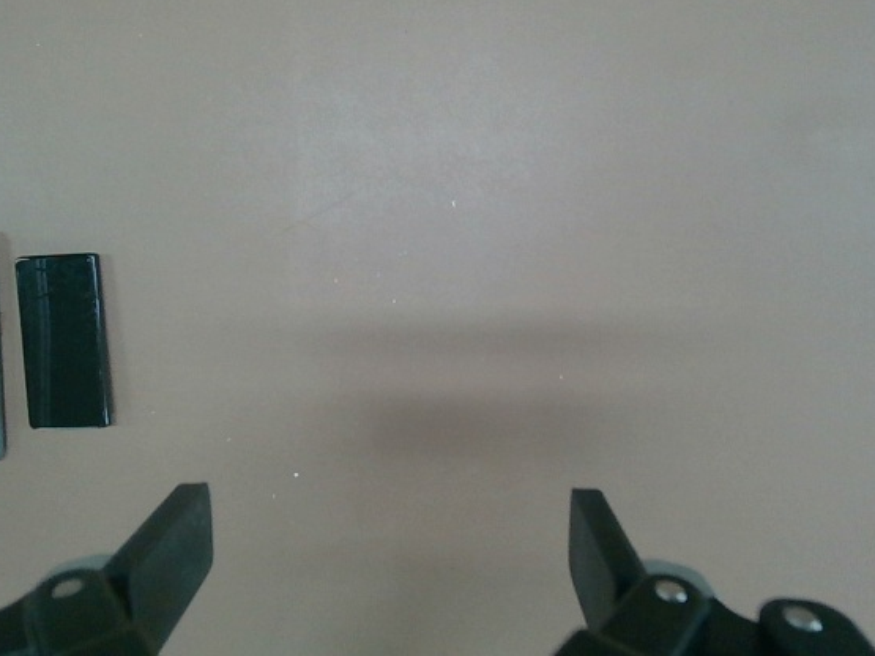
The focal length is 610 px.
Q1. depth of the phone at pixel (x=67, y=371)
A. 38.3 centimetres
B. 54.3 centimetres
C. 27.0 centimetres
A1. B.

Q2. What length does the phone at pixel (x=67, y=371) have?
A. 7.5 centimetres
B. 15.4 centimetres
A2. B.

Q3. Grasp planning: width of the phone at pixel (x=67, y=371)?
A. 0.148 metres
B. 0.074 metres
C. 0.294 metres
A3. B.

